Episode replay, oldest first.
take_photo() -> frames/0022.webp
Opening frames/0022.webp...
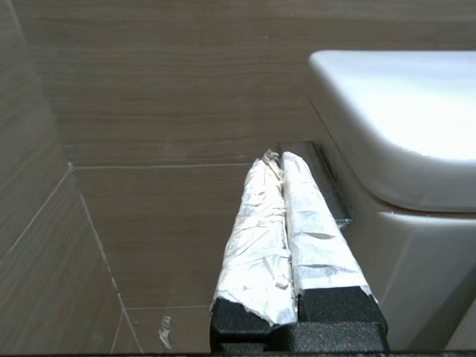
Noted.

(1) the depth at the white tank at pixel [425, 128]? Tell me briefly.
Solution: Around 14.6 cm.
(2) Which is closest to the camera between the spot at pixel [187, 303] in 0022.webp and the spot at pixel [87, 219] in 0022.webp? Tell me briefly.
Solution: Closer: the spot at pixel [87, 219] in 0022.webp
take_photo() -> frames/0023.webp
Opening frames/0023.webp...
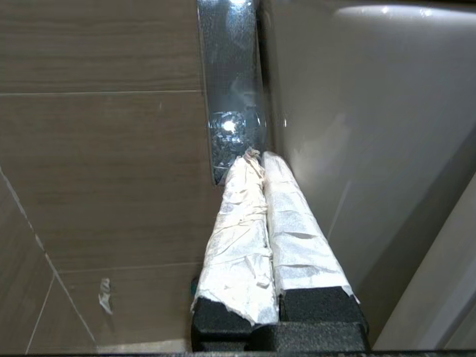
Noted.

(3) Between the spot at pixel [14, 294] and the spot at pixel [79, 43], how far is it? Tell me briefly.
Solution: Roughly 33.3 cm.
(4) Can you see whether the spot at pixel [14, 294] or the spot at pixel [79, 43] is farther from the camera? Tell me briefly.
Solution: The spot at pixel [14, 294], by depth.
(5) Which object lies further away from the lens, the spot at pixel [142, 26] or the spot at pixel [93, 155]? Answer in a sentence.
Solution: The spot at pixel [93, 155] sits farther back.
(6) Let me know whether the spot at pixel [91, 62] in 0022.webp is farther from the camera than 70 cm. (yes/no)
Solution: No
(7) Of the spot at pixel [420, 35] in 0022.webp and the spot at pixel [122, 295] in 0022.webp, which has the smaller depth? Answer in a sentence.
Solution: The closer one is the spot at pixel [420, 35] in 0022.webp.
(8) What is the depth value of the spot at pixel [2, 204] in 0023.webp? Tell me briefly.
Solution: Maybe 39.7 cm.
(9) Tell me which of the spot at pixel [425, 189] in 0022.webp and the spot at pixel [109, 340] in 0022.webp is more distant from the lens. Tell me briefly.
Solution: Looks like the spot at pixel [109, 340] in 0022.webp.
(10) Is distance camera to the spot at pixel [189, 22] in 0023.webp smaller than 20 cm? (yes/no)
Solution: No
